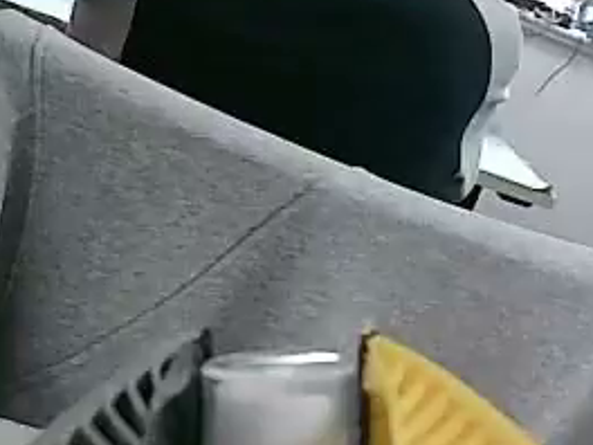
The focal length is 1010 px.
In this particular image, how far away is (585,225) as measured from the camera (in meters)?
2.215

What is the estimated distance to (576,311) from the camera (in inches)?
21.73

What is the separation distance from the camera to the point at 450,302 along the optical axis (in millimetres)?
550

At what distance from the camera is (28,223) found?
0.547m

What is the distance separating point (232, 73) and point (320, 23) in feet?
0.259

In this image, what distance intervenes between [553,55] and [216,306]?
5.624ft

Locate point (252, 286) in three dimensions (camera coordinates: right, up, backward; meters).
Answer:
(-0.023, -0.034, -0.543)

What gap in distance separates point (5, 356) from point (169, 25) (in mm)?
317

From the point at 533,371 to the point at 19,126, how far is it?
306 mm

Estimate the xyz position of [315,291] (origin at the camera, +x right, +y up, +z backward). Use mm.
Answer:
(10, -36, -543)

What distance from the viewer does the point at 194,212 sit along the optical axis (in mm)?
537

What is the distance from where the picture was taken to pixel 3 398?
1.888 ft

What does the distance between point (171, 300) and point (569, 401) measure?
22.5 cm

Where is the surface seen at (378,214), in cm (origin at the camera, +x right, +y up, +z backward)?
(4.3, 0.4, -53.5)

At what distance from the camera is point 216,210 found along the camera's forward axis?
536 mm

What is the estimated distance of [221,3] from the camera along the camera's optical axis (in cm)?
77.5

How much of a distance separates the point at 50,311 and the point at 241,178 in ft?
0.424

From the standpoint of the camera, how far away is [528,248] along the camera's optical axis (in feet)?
1.799
